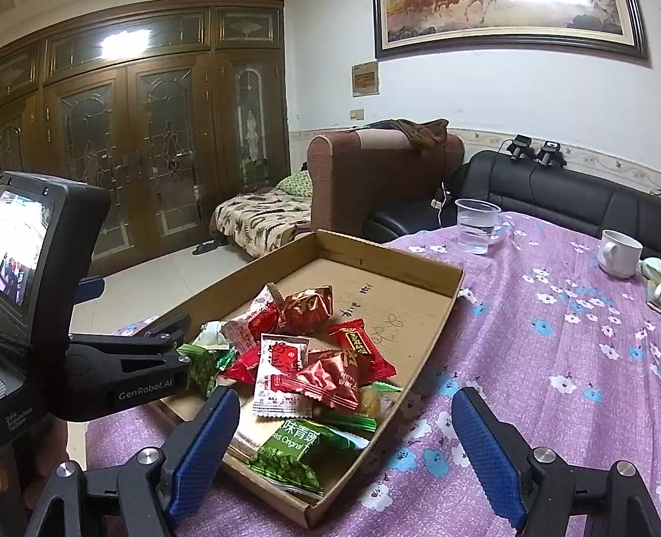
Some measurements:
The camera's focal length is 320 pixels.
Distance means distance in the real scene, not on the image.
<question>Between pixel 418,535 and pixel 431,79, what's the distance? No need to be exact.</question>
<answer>The distance from pixel 418,535 to pixel 431,79 is 2.3m.</answer>
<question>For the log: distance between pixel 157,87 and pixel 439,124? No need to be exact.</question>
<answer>Pixel 157,87 and pixel 439,124 sit about 2.5m from each other.</answer>
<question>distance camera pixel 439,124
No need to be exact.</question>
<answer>The camera sees pixel 439,124 at a depth of 1.5m.</answer>
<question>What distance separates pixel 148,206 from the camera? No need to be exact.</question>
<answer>The photo places pixel 148,206 at a depth of 2.6m.</answer>
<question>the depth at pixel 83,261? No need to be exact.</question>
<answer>The distance from the camera to pixel 83,261 is 0.1m.</answer>
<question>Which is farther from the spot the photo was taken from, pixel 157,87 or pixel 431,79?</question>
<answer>Ranking pixel 157,87 and pixel 431,79 by depth, the farther comes out as pixel 157,87.</answer>
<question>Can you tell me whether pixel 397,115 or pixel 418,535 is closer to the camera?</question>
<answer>Between pixel 397,115 and pixel 418,535, the one that comes first in depth is pixel 418,535.</answer>
